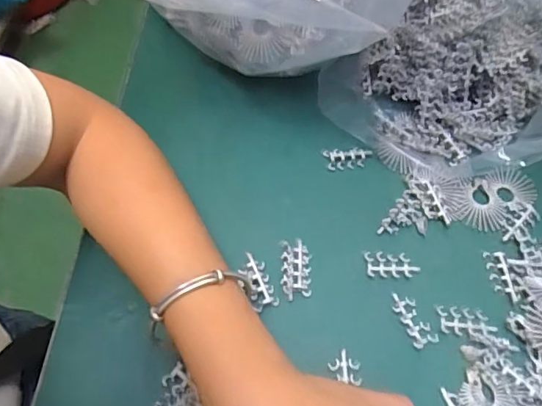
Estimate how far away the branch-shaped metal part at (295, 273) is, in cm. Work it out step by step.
Opposite edges: (291, 242), (292, 300)
Actual span ≈ 4.2 cm
Span in pixels = √((292 − 291)² + (300 − 242)²) = 58 px
Focal length ≈ 490 px
Distance from the camera = focal length × actual span / span in pixels = 490 × 4.2 / 58 = 35.5 cm
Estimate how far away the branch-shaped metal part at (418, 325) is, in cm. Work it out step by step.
Opposite edges: (393, 293), (425, 347)
Actual span ≈ 4.4 cm
Span in pixels = √((425 − 393)² + (347 − 293)²) = 63 px
Distance from the camera = focal length × actual span / span in pixels = 490 × 4.4 / 63 = 34.2 cm
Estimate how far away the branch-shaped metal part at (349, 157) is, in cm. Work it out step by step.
Opposite edges: (322, 156), (371, 153)
Actual span ≈ 4.2 cm
Span in pixels = √((371 − 322)² + (156 − 153)²) = 49 px
Distance from the camera = focal length × actual span / span in pixels = 490 × 4.2 / 49 = 42.0 cm
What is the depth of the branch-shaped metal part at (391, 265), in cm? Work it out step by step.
Opposite edges: (365, 266), (419, 268)
Actual span ≈ 4.0 cm
Span in pixels = √((419 − 365)² + (268 − 266)²) = 54 px
Distance from the camera = focal length × actual span / span in pixels = 490 × 4.0 / 54 = 36.3 cm
